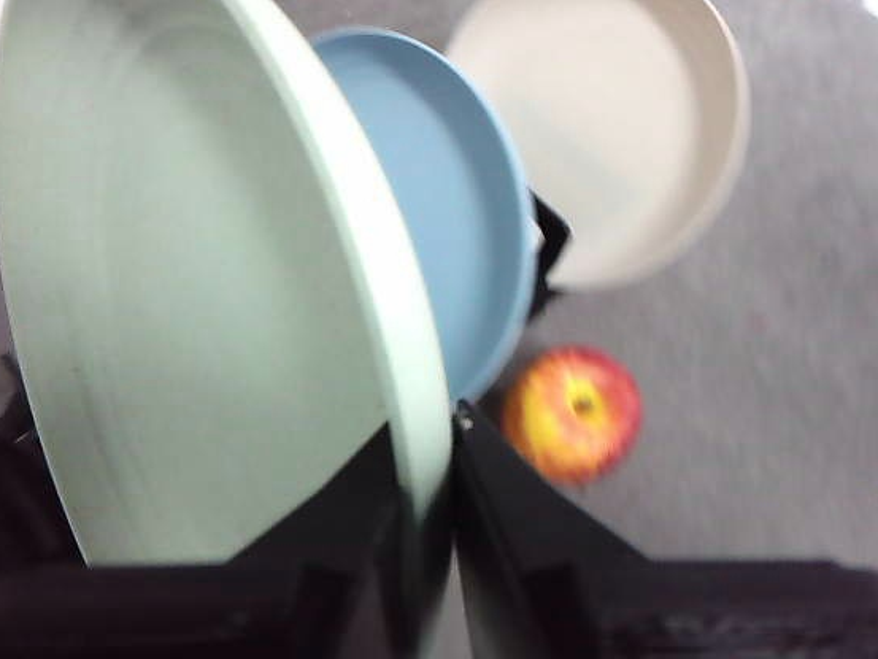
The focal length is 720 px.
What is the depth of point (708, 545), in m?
0.41
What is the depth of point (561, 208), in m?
0.46
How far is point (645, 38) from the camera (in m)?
0.43
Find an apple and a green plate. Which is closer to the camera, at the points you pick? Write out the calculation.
Apple: pixel (573, 408), depth ≈ 37.2 cm
Green plate: pixel (221, 313), depth ≈ 18.7 cm
Compare the depths: 18.7 < 37.2
Answer: green plate
